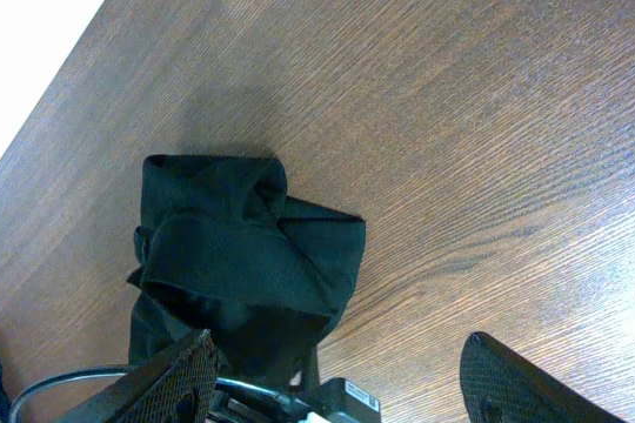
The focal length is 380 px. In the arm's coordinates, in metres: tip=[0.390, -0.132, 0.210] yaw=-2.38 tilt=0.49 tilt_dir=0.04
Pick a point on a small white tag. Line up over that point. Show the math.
Small white tag: at (355, 391)
Spot straight below the gripper: (443, 225)
Offset right in the picture ≈ -0.037 m
Offset up in the picture ≈ -0.091 m
Picture right, in the arm's axes = (cos(yaw), sin(yaw)) = (cos(-2.38), sin(-2.38)) = (-0.724, -0.690)
Picture up, in the arm's axes = (-sin(yaw), cos(yaw)) = (0.690, -0.724)
Move = offset right × picture right + offset up × picture up = -0.037 × (-0.724, -0.690) + (-0.091) × (0.690, -0.724) = (-0.036, 0.091) m
Goal = tip + move = (0.390, -0.132) + (-0.036, 0.091) = (0.354, -0.041) m
Distance to move = √((-0.036)² + 0.091²) = 0.098 m
Lined up before the move (within 0.02 m)? 0.098 ≥ 0.02, so no
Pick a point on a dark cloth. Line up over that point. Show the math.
Dark cloth: at (248, 252)
Spot straight below the gripper: (443, 225)
Offset right in the picture ≈ -0.144 m
Offset up in the picture ≈ -0.023 m
Picture right, in the arm's axes = (cos(yaw), sin(yaw)) = (cos(-2.38), sin(-2.38)) = (-0.724, -0.690)
Picture up, in the arm's axes = (-sin(yaw), cos(yaw)) = (0.690, -0.724)
Move = offset right × picture right + offset up × picture up = -0.144 × (-0.724, -0.690) + (-0.023) × (0.690, -0.724) = (0.088, 0.116) m
Goal = tip + move = (0.390, -0.132) + (0.088, 0.116) = (0.478, -0.016) m
Distance to move = √(0.088² + 0.116²) = 0.146 m
Lined up before the move (within 0.02 m)? 0.146 ≥ 0.02, so no
